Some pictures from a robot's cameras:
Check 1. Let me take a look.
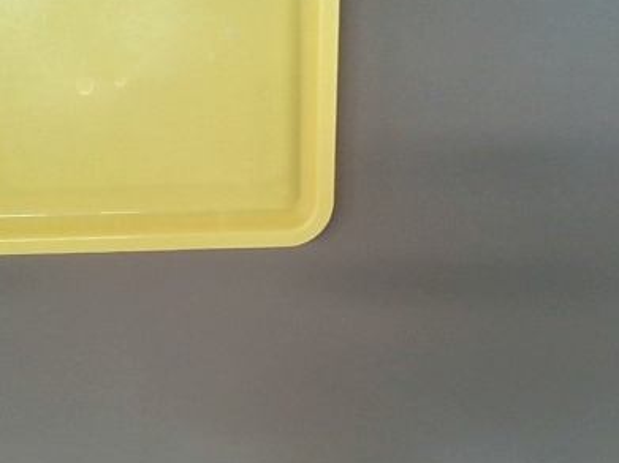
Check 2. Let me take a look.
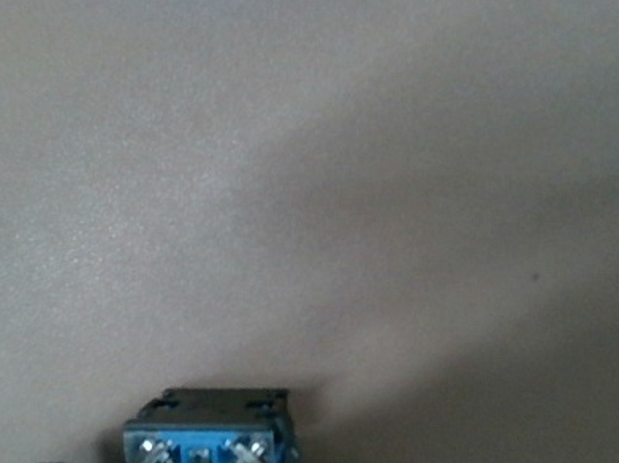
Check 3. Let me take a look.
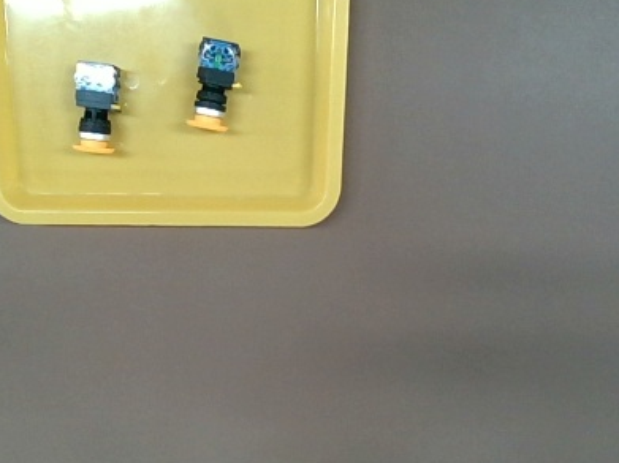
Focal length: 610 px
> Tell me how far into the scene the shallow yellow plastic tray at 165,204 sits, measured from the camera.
The photo places the shallow yellow plastic tray at 165,204 at a depth of 58.4cm.
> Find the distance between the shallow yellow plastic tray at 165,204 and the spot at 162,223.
In the real scene, the shallow yellow plastic tray at 165,204 and the spot at 162,223 are separated by 2.2cm, point to point.
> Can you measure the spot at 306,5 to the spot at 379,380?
The real-world distance between the spot at 306,5 and the spot at 379,380 is approximately 37.8cm.
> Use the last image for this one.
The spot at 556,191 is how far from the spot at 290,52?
A straight line from the spot at 290,52 to the spot at 556,191 would be 28.8cm long.
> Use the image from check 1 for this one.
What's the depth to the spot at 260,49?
Seen from the camera, the spot at 260,49 lies at a depth of 48.4cm.
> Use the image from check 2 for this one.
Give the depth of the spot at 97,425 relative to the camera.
The estimated depth of the spot at 97,425 from the camera is 15.6cm.
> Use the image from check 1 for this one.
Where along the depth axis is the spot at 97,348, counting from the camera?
The spot at 97,348 sits 54.9cm from the camera.
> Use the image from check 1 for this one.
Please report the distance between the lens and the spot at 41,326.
Judging by eye, the spot at 41,326 is 53.6cm from the camera.
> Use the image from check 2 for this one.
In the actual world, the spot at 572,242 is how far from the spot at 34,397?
Taking depth into account, the spot at 572,242 and the spot at 34,397 are 14.0cm apart.
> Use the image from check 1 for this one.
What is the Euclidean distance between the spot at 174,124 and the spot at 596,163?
The Euclidean distance from the spot at 174,124 to the spot at 596,163 measures 35.2cm.
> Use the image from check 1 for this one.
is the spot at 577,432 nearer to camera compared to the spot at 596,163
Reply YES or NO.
NO.
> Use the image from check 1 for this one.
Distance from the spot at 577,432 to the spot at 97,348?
In the real scene, the spot at 97,348 and the spot at 577,432 are separated by 48.1cm, point to point.
